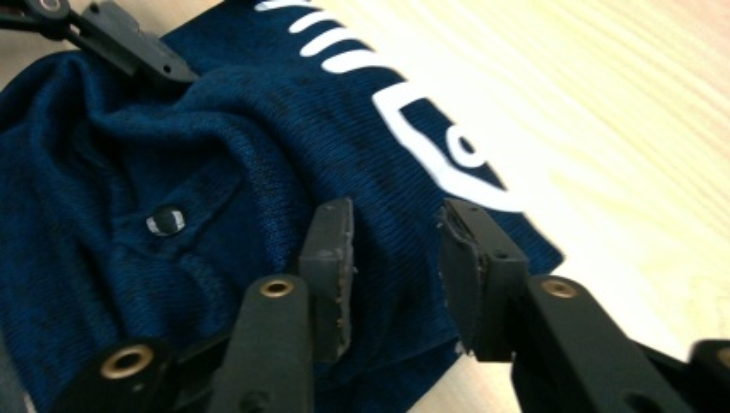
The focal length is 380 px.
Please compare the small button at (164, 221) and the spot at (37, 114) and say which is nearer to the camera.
The small button at (164, 221)
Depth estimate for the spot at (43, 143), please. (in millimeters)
160 millimeters
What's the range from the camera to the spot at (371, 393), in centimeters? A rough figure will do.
13 centimeters
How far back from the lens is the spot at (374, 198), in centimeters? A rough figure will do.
10 centimeters
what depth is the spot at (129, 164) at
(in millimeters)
165 millimeters
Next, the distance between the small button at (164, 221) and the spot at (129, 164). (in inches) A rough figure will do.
2 inches
